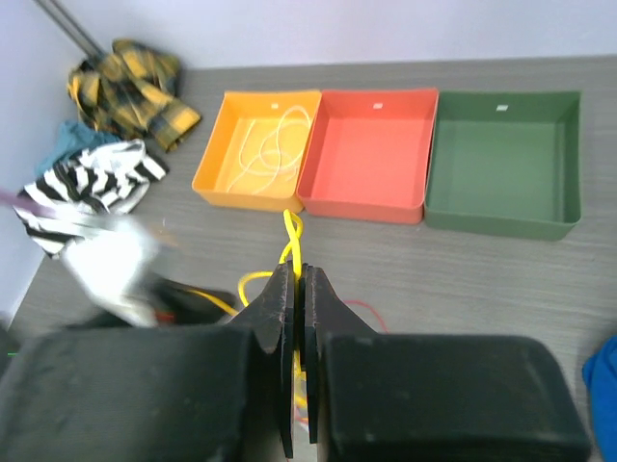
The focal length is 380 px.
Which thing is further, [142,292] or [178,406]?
[142,292]

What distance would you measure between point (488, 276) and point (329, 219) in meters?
0.240

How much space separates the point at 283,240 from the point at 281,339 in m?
0.525

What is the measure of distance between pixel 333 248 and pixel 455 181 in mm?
209

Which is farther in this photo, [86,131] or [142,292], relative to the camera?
[86,131]

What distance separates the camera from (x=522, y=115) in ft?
1.831

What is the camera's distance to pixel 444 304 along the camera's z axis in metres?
0.497

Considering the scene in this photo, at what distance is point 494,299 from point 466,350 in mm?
509

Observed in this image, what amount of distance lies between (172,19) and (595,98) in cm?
74.1

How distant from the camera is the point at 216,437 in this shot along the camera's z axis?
0.031 m

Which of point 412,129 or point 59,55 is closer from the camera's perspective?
point 412,129

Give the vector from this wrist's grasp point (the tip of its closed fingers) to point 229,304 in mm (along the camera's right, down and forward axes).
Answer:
(-74, 53, 213)

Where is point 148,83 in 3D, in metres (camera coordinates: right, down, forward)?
(-0.326, -0.298, 0.757)

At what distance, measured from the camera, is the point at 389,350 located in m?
0.033

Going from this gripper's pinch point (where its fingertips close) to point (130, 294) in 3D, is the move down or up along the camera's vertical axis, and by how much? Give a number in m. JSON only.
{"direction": "down", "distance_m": 0.021}

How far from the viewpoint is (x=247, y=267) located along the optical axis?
0.597 meters

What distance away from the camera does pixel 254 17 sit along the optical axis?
672mm

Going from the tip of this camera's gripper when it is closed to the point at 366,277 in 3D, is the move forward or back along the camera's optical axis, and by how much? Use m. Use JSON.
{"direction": "forward", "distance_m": 0.390}

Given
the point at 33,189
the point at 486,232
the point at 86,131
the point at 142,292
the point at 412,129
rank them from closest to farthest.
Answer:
the point at 142,292 → the point at 486,232 → the point at 412,129 → the point at 33,189 → the point at 86,131

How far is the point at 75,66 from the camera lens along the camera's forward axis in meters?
0.809

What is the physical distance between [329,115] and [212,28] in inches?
11.58

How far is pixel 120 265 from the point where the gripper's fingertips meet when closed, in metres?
0.148

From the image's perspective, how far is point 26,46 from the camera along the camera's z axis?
713 mm

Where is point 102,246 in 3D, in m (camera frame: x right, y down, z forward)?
(-0.140, 0.011, 0.253)

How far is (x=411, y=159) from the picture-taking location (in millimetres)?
595

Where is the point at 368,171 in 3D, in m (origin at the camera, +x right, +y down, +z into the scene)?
(0.094, -0.094, 0.606)

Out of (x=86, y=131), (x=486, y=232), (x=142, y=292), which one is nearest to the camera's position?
(x=142, y=292)
